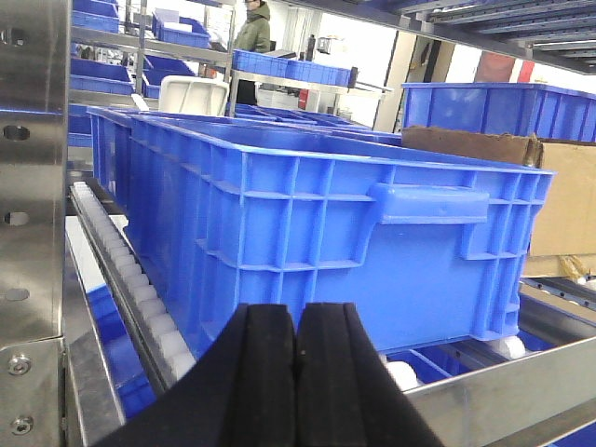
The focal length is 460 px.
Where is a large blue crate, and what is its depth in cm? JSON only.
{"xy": [317, 234], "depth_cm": 31.0}
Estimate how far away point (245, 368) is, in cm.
8.6
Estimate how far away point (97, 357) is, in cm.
30.2
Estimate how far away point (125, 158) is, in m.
0.641
